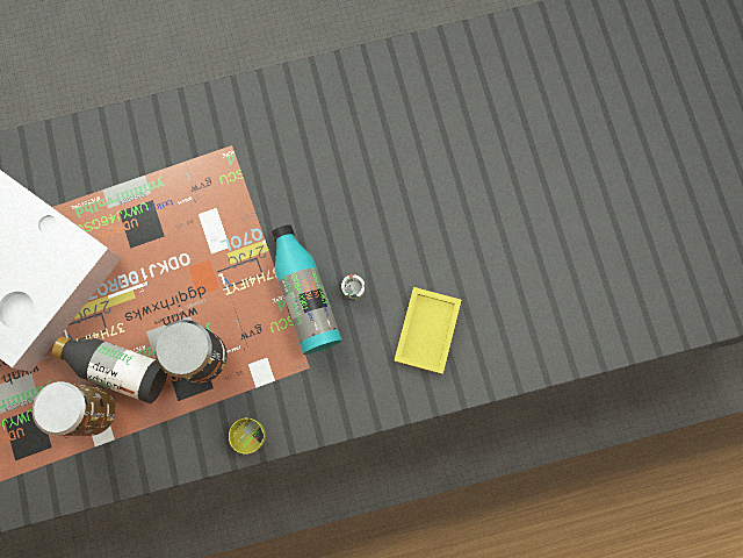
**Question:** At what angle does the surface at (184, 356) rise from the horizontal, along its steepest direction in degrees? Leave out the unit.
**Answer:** 0

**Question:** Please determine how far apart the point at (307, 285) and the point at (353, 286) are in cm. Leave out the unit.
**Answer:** 8.1

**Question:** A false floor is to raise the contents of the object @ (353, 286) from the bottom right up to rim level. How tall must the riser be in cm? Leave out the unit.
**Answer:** 2.4

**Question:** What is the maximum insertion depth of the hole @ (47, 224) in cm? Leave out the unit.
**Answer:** 0.7

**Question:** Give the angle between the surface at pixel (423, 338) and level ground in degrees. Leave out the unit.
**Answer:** 0

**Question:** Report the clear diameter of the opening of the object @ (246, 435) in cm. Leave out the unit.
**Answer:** 4.5

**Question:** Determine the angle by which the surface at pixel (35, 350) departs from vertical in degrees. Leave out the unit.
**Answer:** 1

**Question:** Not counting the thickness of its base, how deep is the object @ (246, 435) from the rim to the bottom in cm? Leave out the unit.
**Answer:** 2.5

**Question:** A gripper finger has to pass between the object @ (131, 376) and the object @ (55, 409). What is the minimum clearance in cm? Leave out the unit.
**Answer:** 0.5

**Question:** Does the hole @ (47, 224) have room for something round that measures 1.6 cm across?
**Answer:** Yes

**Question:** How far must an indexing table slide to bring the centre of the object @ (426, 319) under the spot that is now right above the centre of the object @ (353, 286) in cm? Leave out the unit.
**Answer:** 12.1

